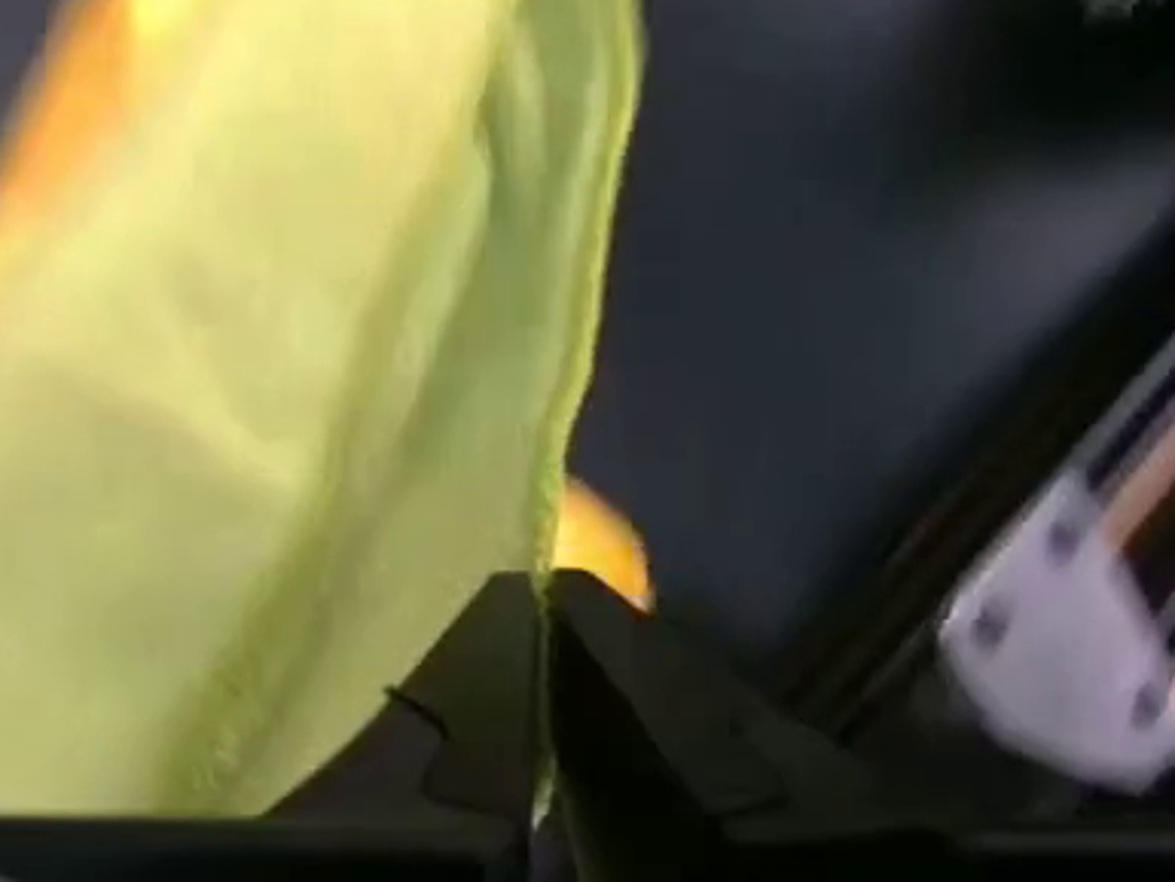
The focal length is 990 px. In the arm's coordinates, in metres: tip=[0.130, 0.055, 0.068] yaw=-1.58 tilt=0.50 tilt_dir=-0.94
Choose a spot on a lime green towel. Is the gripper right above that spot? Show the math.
Lime green towel: at (373, 437)
Spot straight below the gripper: (356, 529)
Error right in the image ≈ 0.004 m
Error up in the image ≈ 0.015 m
Image right, in the arm's axes = (cos(yaw), sin(yaw)) = (cos(-1.58), sin(-1.58)) = (-0.009, -1.000)
Image up, in the arm's axes = (-sin(yaw), cos(yaw)) = (1.000, -0.009)
Move = error right * image right + error up * image up = 0.004 * (-0.009, -1.000) + 0.015 * (1.000, -0.009) = (0.015, -0.004) m
New position = tip + move = (0.130, 0.055) + (0.015, -0.004) = (0.145, 0.051) m
Distance to move = sqrt(0.015^2 + (-0.004)^2) = 0.016 m
Lined up (within 0.02 m)? 0.016 < 0.02, so yes
